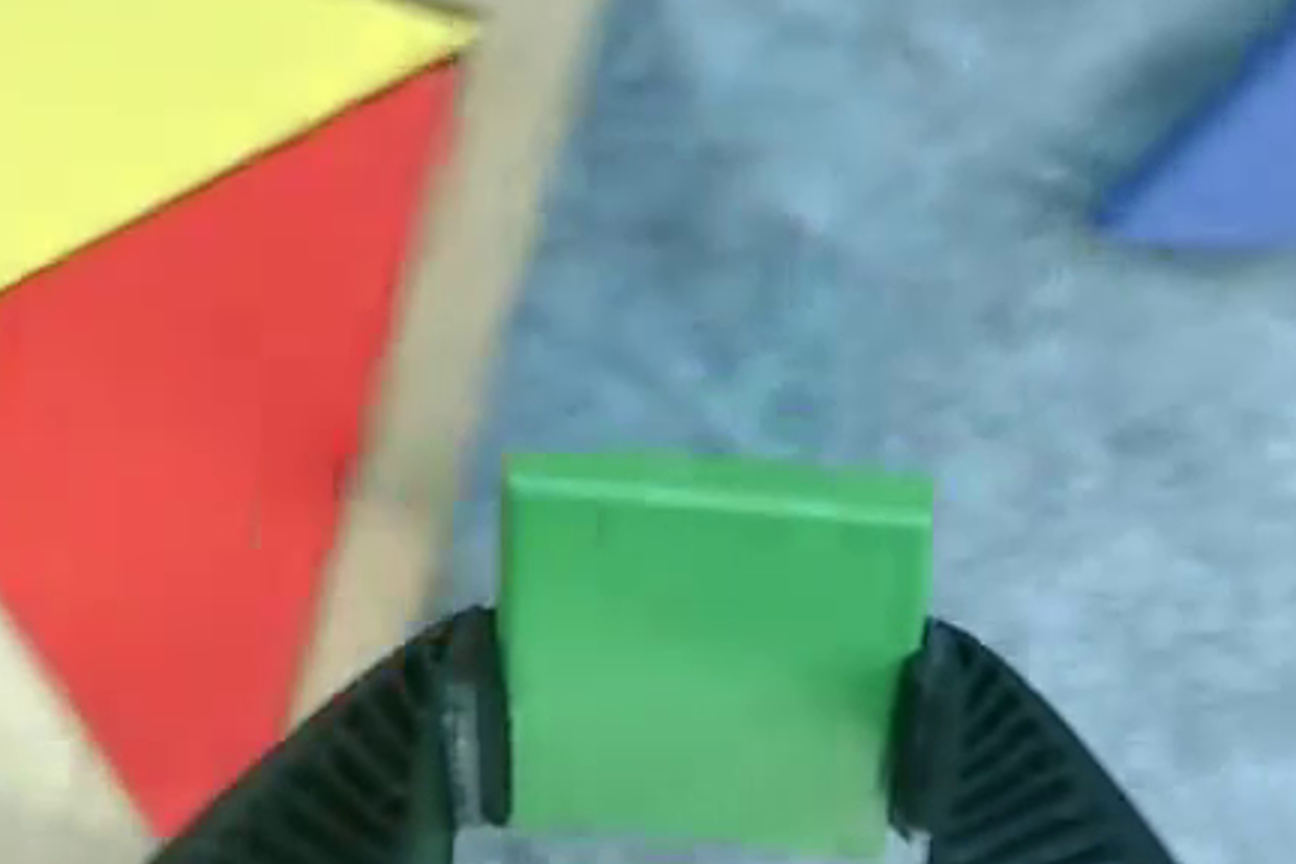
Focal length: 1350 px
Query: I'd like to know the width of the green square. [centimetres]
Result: 3.4
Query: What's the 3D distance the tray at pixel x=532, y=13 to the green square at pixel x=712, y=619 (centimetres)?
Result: 5.7
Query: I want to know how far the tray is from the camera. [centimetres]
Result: 12.3
